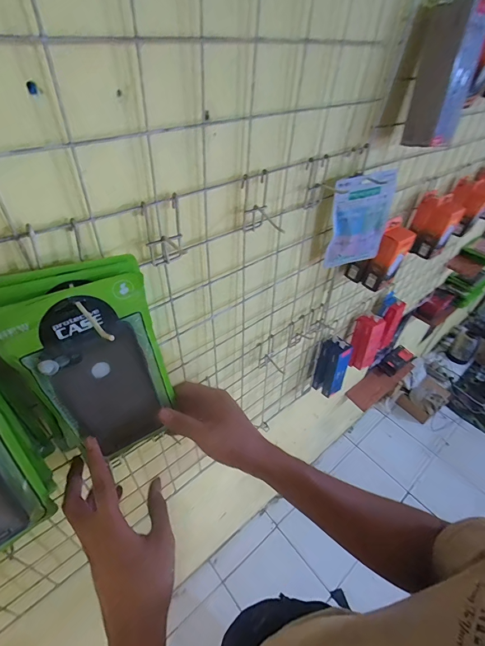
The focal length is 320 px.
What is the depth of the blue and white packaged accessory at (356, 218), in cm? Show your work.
Endpoints: (396, 169), (326, 267)
Actual size: about 18.8 cm
Size in the image = sqrt((396 - 326)^2 + (267 - 169)^2) = 120 px
Distance from the camera = focal length * actual size / size in the image = 320 * 18.8 / 120 = 50.1 cm
